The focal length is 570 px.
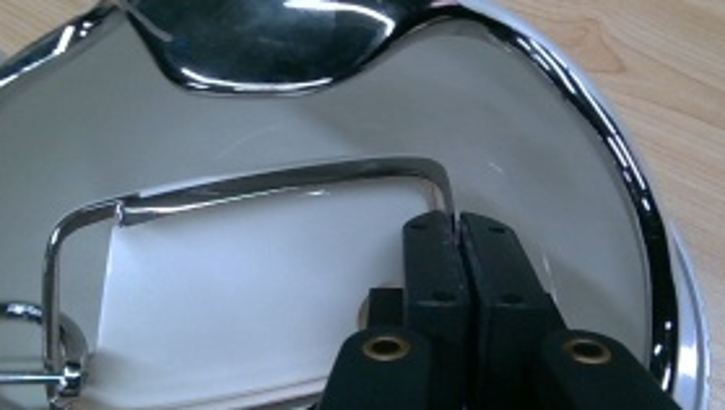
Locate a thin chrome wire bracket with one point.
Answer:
[250, 185]

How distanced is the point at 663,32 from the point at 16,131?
21.1 cm

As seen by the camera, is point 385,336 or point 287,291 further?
point 287,291

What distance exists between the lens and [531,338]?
0.077 metres

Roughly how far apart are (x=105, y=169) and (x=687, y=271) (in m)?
0.155

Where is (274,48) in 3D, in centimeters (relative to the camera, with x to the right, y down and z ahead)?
(-1.2, -2.1, 8.0)

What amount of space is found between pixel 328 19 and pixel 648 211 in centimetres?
5.2

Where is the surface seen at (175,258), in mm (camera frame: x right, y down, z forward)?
(-40, 12, 124)

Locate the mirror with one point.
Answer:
(378, 86)

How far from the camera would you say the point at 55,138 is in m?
0.116

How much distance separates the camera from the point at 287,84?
0.079m

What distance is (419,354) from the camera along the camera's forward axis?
0.234 ft

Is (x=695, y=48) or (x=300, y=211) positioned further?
(x=695, y=48)

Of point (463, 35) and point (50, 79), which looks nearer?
point (463, 35)

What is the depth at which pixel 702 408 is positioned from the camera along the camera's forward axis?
14.8 centimetres

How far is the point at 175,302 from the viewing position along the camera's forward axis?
0.122 m

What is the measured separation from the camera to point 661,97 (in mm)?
199

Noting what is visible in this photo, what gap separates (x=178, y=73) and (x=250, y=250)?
0.052m

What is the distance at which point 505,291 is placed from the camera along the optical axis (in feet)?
0.267
